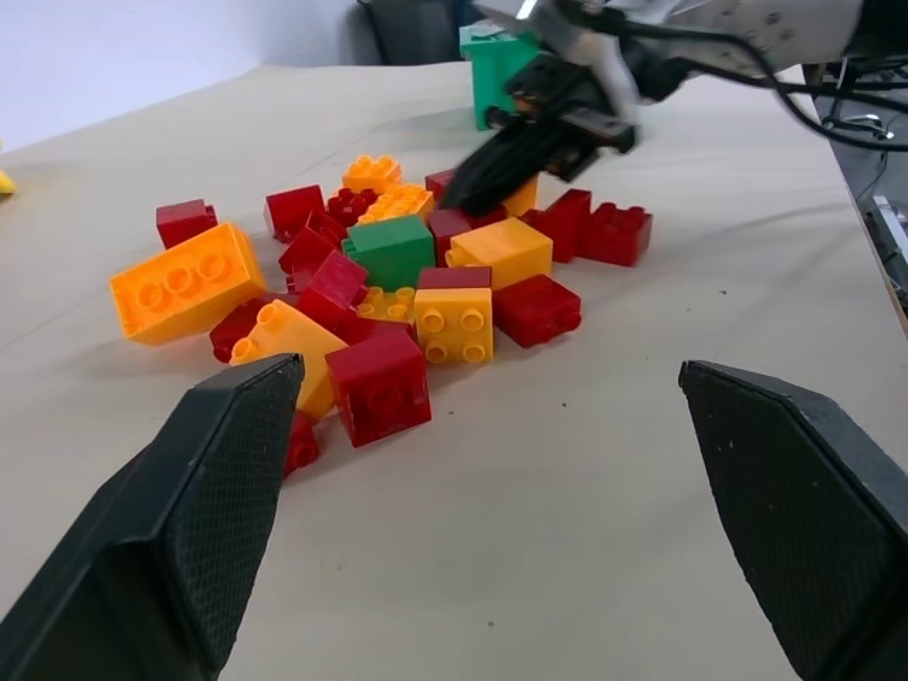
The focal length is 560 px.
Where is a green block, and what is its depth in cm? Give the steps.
Pixel: (392, 248)
Endpoints: (356, 261), (433, 247)
Size in pixels = sqrt((433 - 356)^2 + (261 - 247)^2) = 78 px
Actual size ≈ 3.6 cm
Depth = focal length * actual size / size in pixels = 560 * 3.6 / 78 = 25.8 cm
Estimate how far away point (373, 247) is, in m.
0.257
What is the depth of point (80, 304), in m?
0.300
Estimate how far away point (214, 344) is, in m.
0.243
